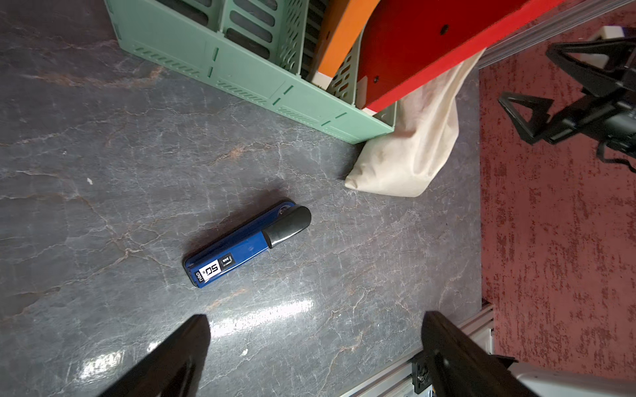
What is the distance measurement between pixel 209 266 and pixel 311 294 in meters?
0.170

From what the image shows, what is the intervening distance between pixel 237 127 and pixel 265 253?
16.3cm

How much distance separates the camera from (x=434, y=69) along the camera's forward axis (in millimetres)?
204

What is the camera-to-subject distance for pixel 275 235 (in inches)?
10.23

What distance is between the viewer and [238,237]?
0.274m

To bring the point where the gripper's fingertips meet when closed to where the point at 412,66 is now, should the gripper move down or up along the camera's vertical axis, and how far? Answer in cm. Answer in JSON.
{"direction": "up", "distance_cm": 17.1}

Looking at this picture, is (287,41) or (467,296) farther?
(467,296)

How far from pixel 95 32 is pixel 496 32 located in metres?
0.356

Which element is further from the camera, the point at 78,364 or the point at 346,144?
the point at 346,144

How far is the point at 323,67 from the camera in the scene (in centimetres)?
24.0

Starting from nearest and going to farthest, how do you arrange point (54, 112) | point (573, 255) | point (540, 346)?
point (54, 112) < point (573, 255) < point (540, 346)

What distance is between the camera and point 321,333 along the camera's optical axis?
0.356 metres

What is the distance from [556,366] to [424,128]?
2.457 ft

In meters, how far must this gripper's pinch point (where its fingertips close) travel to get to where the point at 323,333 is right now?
0.305

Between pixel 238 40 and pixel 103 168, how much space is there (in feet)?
0.689

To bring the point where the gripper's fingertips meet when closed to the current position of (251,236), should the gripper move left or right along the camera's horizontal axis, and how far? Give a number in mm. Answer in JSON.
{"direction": "left", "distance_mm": 72}

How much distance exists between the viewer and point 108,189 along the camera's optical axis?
22.4 cm

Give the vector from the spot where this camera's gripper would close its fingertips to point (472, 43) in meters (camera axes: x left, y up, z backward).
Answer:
(-0.121, 0.161, -0.076)

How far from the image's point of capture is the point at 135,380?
6.2 centimetres

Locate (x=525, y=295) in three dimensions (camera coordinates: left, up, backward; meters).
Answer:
(-0.603, -0.265, -0.641)

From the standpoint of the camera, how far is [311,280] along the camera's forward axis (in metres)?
0.349

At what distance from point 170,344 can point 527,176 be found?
870mm

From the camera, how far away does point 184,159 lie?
260 millimetres

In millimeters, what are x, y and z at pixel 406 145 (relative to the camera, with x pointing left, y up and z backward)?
(-132, 70, -324)

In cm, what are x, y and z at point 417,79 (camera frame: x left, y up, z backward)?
(-10.0, 10.8, -21.9)

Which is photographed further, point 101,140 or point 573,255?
point 573,255

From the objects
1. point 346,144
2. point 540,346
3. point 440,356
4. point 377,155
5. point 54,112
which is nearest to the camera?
point 440,356
